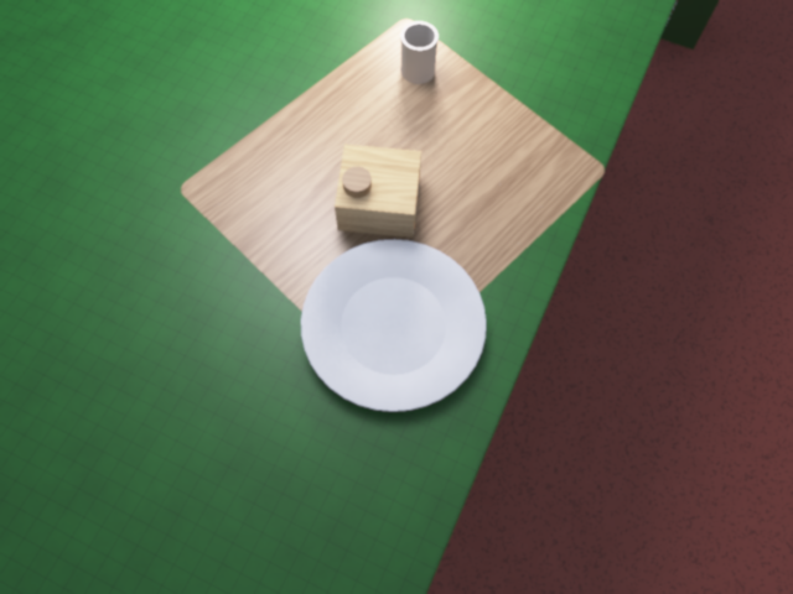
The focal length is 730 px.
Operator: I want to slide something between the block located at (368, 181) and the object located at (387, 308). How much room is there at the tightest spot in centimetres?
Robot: 1.6 cm
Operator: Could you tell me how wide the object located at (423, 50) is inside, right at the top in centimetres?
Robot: 4.9 cm
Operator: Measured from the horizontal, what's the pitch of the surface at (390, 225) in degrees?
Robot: 90 deg
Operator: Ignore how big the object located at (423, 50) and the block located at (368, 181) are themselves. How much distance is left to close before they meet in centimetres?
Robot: 17.7 cm
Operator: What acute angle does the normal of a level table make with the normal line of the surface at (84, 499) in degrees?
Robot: 0 deg
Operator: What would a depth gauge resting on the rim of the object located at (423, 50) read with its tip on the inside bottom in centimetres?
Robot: 7.4 cm
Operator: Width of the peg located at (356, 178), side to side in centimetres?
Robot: 4.0 cm
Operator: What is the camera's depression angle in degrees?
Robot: 66 deg
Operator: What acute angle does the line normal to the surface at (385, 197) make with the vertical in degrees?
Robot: 0 deg
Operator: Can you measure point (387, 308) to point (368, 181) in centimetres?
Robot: 17.8 cm
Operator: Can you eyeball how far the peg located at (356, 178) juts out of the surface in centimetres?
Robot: 1.8 cm
